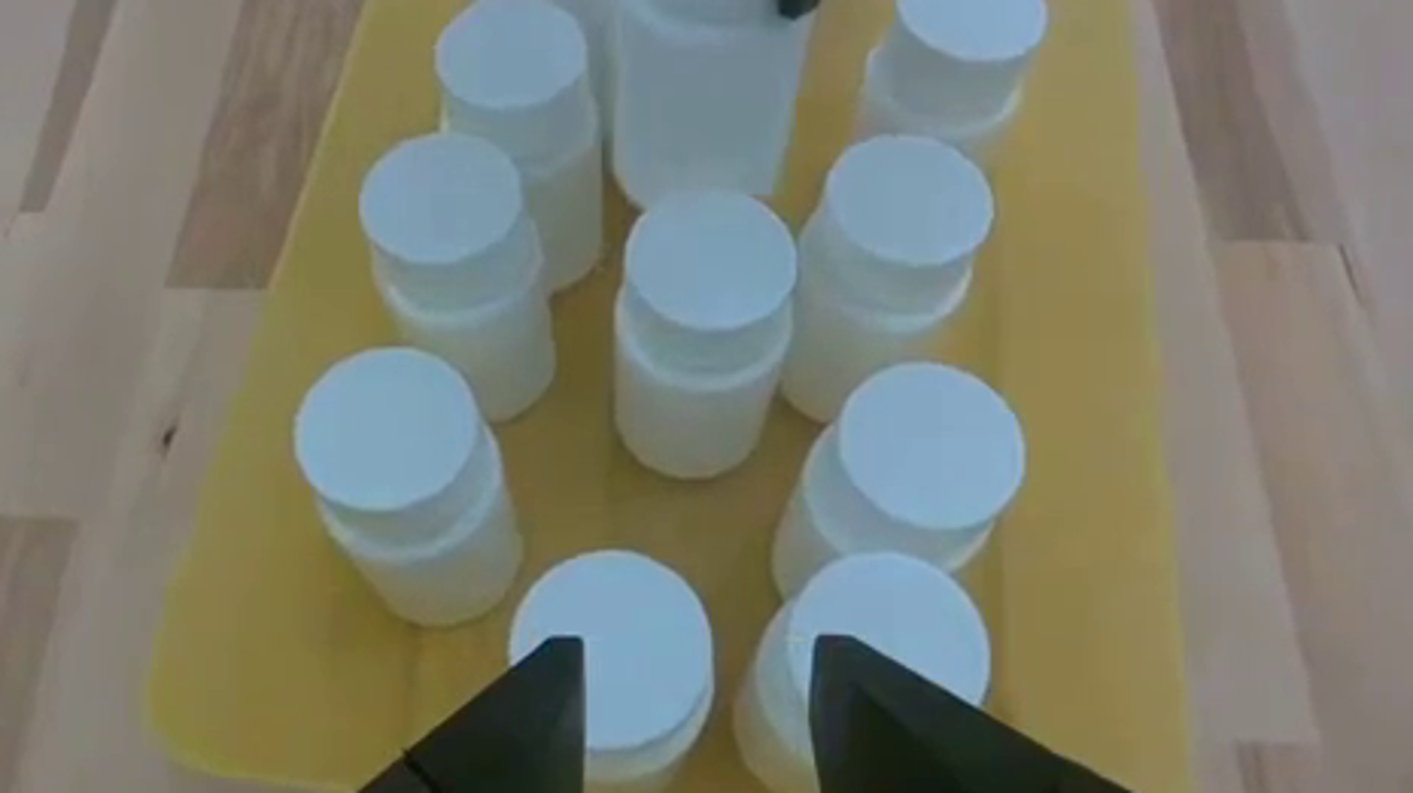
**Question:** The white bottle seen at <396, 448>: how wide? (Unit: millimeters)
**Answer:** 37

